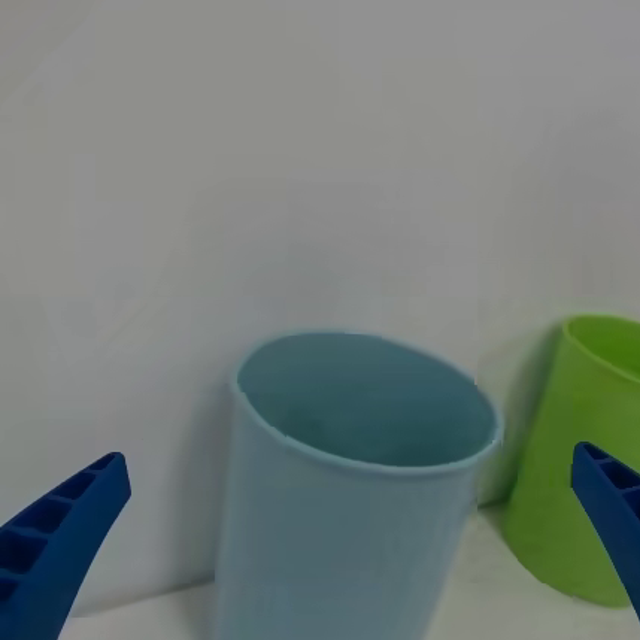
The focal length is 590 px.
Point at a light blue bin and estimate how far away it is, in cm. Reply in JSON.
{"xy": [337, 582], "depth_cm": 31.7}
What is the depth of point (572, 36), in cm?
45.5
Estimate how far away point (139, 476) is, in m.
0.414
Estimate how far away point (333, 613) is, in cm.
32.6
